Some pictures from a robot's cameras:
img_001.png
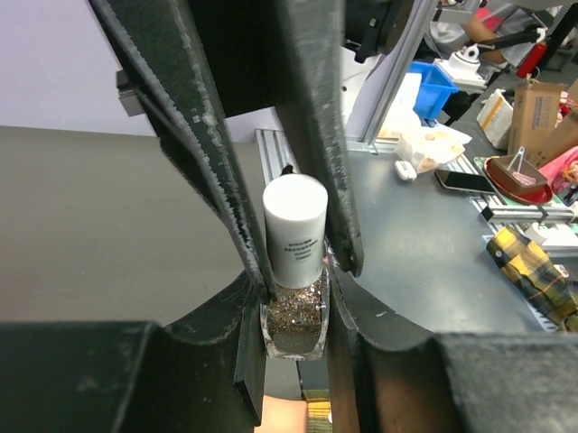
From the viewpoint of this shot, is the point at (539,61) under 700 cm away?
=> yes
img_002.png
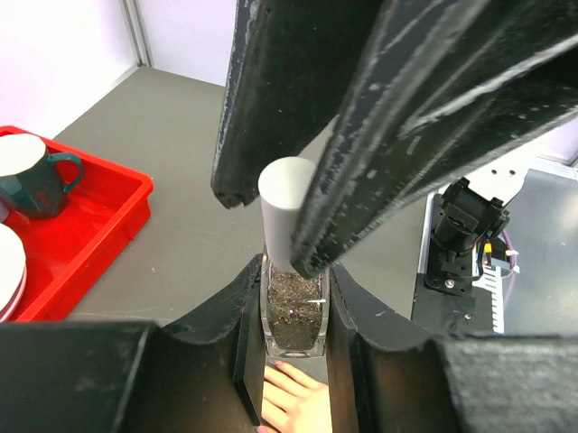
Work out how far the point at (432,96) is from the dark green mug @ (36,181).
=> Just about 56.9 cm.
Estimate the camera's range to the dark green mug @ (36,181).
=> It's roughly 48.4 cm from the lens.
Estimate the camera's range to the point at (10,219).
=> It's roughly 54.2 cm from the lens.
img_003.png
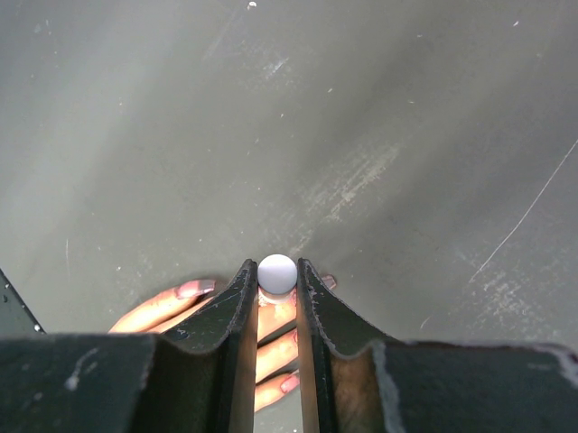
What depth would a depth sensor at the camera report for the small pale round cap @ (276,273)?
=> I'd say 13.3 cm.
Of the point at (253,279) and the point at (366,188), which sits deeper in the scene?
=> It's the point at (366,188).
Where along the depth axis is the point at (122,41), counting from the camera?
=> Looks like 21.7 cm.
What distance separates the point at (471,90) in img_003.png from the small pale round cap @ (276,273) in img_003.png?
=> The distance is about 11.5 cm.
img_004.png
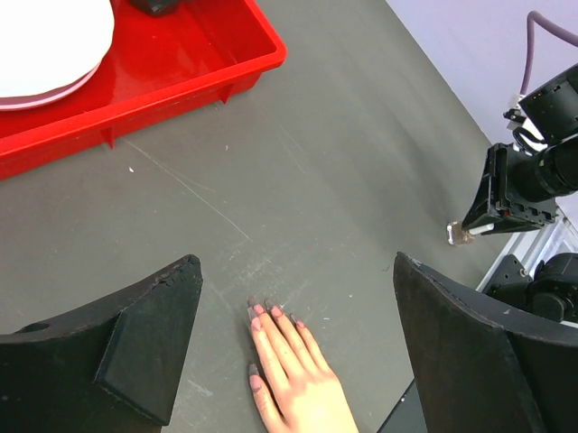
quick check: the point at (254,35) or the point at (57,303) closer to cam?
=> The point at (57,303), by the look of it.
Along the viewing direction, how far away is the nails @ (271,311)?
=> Approximately 38.7 cm.
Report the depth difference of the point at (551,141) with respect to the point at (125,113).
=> Around 5.2 cm deeper.
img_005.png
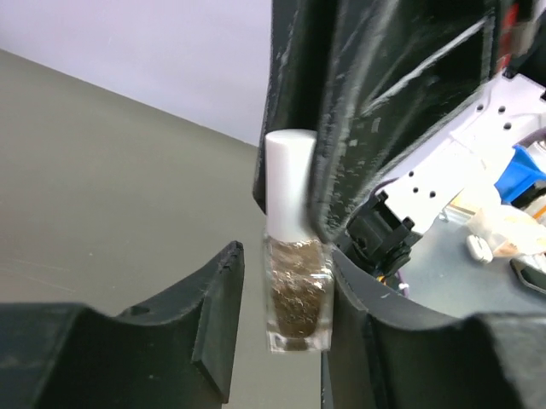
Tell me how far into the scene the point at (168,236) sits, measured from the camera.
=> It's about 45.2 cm away.
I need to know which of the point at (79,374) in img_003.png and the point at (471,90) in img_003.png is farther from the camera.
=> The point at (471,90) in img_003.png.
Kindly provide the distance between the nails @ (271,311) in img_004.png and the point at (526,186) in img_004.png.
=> approx 33.5 cm
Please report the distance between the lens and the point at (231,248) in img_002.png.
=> Estimated at 54.8 cm.
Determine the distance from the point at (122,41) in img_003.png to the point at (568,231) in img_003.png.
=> About 25.8 cm apart.
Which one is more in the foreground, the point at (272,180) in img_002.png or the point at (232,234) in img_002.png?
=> The point at (272,180) in img_002.png, by the look of it.
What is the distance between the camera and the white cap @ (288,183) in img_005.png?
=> I'd estimate 9.1 cm.
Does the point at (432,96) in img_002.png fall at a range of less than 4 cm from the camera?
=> no
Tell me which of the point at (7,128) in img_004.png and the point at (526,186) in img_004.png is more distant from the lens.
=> The point at (526,186) in img_004.png sits farther back.
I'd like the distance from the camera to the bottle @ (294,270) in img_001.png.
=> The bottle @ (294,270) in img_001.png sits about 9.5 cm away.
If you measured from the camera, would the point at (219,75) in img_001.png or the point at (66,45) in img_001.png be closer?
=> Going with the point at (219,75) in img_001.png.
